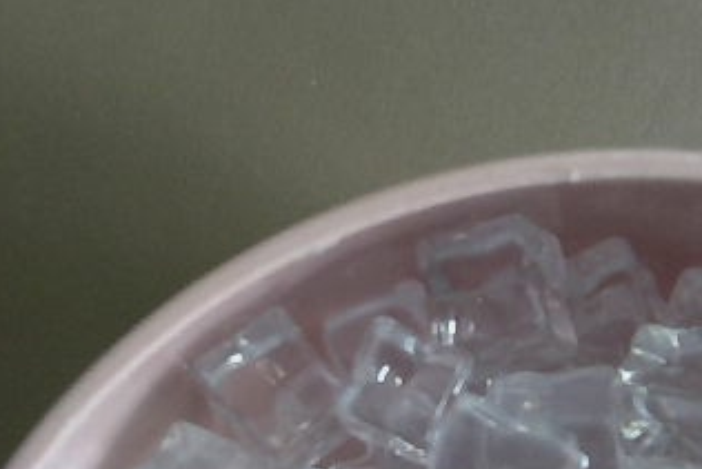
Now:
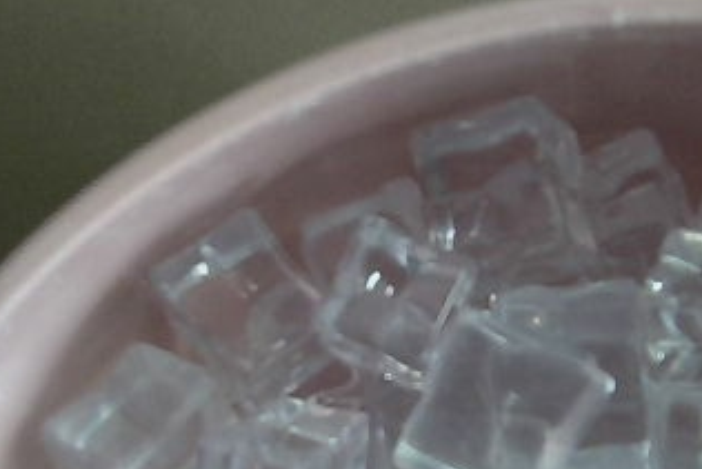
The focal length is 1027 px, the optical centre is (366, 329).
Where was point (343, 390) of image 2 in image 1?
[359, 461]
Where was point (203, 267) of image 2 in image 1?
[238, 357]
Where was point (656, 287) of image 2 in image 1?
[626, 377]
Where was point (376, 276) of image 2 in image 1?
[386, 369]
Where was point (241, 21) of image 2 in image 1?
[270, 138]
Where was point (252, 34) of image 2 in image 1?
[279, 149]
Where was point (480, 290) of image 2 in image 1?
[477, 377]
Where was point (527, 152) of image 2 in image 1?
[515, 259]
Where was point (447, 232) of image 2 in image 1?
[449, 325]
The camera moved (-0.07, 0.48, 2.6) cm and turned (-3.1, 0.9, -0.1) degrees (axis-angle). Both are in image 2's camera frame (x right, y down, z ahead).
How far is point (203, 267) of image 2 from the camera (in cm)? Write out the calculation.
In image 1: (238, 357)
Lens distortion: small
Without the rotation = (238, 357) rotated by (3.1, -0.9, 0.1) degrees = (222, 301)
Parallax in y = 301 - 267 = 34 px
Pixels from centre = 301 - 329 = -28 px
Depth = (focal length · move down - pixels from centre · move ahead) / parallax = (1027 · 0.48 - (-28) · 2.6) / 34 = (492.96 - (-72.8)) / 34 = 565.76 / 34 = 16.6 cm
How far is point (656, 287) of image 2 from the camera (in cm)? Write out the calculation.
In image 1: (626, 377)
Lens distortion: small
Without the rotation = (626, 377) rotated by (3.1, -0.9, 0.1) degrees = (609, 322)
Parallax in x = 609 - 656 = -47 px
Pixels from centre = 609 - 366 = 243 px
Depth = (focal length · move right - pixels from centre · move ahead) / parallax = (1027 · (-0.07) - 243 · 2.6) / (-47) = (-71.89 - 631.8) / (-47) = -703.69 / (-47) = 15.0 cm
